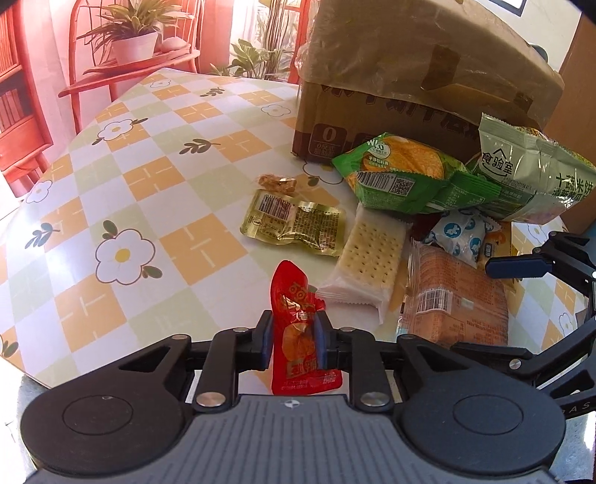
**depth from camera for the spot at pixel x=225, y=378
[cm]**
~6.8 cm

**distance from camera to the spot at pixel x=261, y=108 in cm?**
~37.7 cm

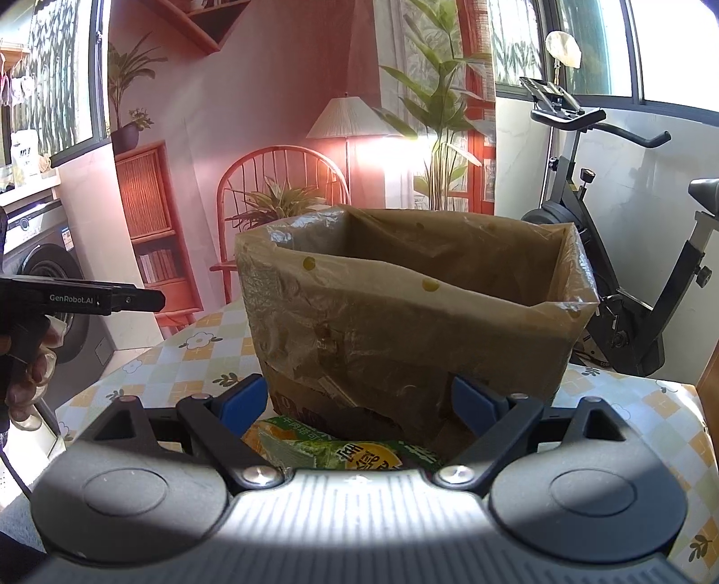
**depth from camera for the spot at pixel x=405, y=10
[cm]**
~73.2 cm

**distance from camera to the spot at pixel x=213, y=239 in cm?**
~98.4 cm

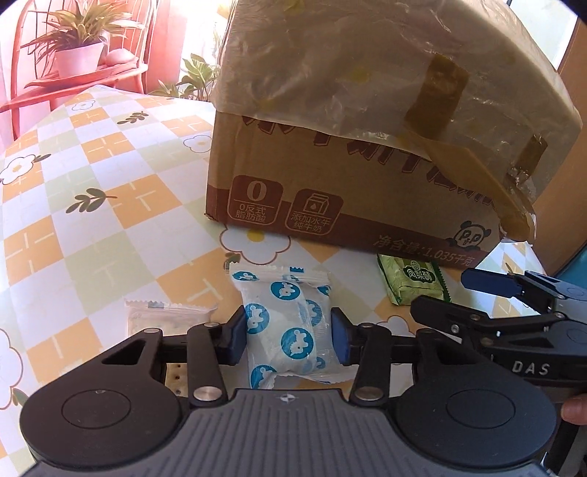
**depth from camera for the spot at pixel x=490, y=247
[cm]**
~23.7 cm

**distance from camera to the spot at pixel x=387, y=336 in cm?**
~9.2 cm

